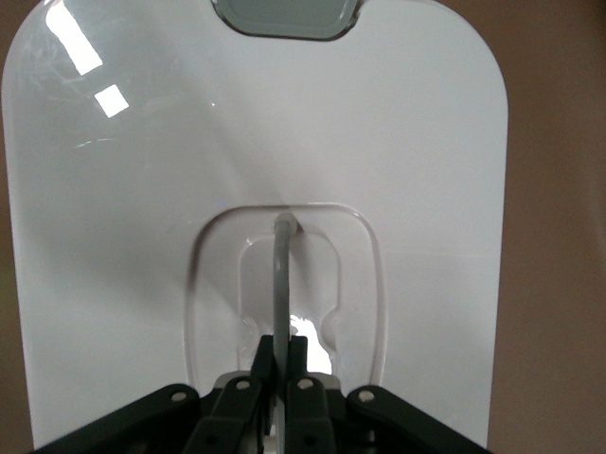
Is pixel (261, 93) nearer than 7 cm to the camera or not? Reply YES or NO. NO.
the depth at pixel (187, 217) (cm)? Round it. 17 cm.
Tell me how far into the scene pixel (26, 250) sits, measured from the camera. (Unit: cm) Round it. 16 cm.
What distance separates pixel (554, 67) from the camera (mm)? 442 mm.
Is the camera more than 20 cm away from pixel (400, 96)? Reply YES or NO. NO.
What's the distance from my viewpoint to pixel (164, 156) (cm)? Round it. 16 cm.
